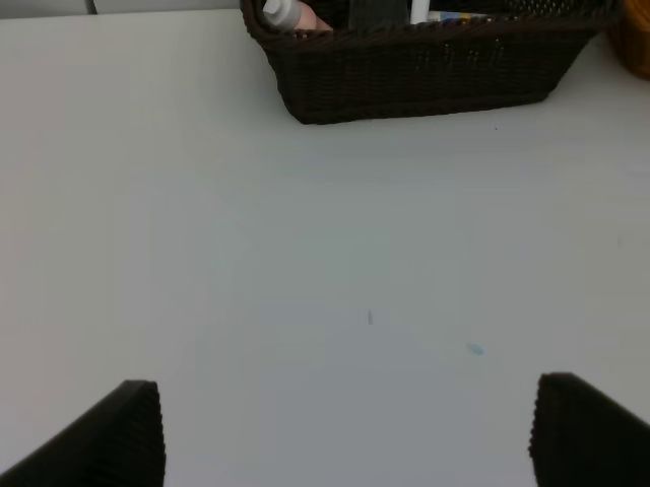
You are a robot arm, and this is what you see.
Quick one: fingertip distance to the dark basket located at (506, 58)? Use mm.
396 mm
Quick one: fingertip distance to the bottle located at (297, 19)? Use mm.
358 mm
